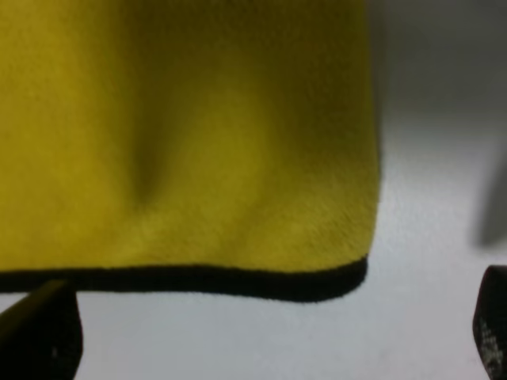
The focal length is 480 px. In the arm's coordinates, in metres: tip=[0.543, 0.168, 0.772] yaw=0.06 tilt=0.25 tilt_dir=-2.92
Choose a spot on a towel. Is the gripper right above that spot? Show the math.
Towel: pixel (199, 280)
Where the gripper would land: (295, 237)
Error right in the image ≈ -0.036 m
Error up in the image ≈ -0.025 m
Image right, in the arm's axes = (cos(yaw), sin(yaw)) = (cos(0.06), sin(0.06)) = (0.998, 0.060)
Image up, in the arm's axes = (-sin(yaw), cos(yaw)) = (-0.060, 0.998)
Move = error right * image right + error up * image up = -0.036 * (0.998, 0.060) + (-0.025) * (-0.060, 0.998) = (-0.034, -0.027) m
Target = tip + move = (0.543, 0.168) + (-0.034, -0.027) = (0.509, 0.141) m
Distance to move = sqrt((-0.034)^2 + (-0.027)^2) = 0.043 m
Lined up (within 0.02 m)? 0.043 >= 0.02, so no
